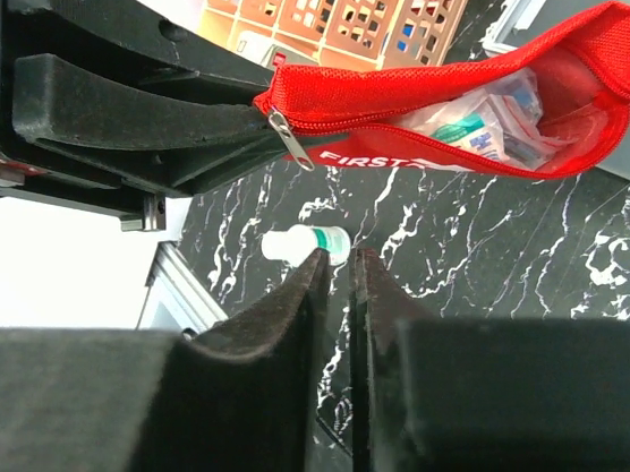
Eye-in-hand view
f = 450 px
**Is the TCP nearer the translucent white bottle seen at (290, 246) or the red pouch seen at (601, 59)? Tell me briefly.**
The red pouch is the closer one.

